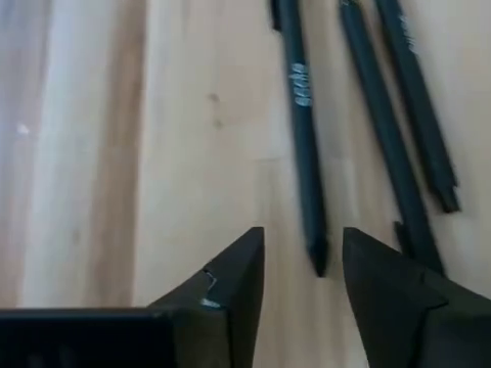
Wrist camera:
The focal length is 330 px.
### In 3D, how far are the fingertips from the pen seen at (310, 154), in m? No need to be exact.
0.04 m

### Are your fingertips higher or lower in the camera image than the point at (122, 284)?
higher

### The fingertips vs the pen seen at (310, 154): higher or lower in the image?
lower

